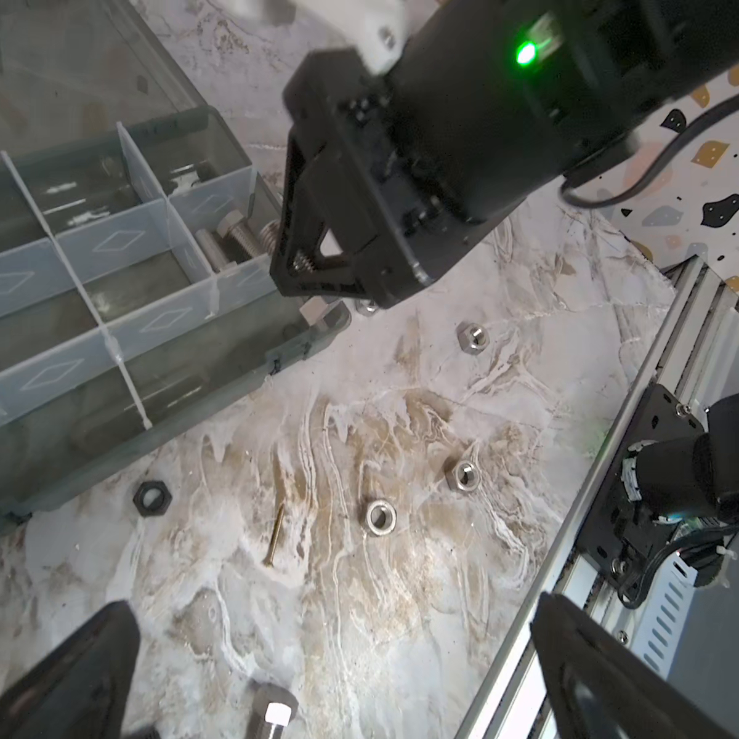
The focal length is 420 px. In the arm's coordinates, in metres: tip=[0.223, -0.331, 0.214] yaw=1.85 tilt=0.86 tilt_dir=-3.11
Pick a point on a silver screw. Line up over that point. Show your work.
Silver screw: pixel (272, 713)
Where the gripper would land: (250, 584)
Offset right in the image ≈ 0.015 m
Offset up in the image ≈ -0.064 m
Image right, in the arm's axes = (cos(yaw), sin(yaw)) = (cos(1.85), sin(1.85)) = (-0.276, 0.961)
Image up, in the arm's axes = (-sin(yaw), cos(yaw)) = (-0.961, -0.276)
Move = offset right × image right + offset up × image up = 0.015 × (-0.276, 0.961) + (-0.064) × (-0.961, -0.276) = (0.057, 0.032) m
Goal = tip + move = (0.223, -0.331) + (0.057, 0.032) = (0.280, -0.299) m
Distance to move = √(0.057² + 0.032²) = 0.065 m
Lined up to begin with (within 0.02 m)? 0.065 ≥ 0.02, so no
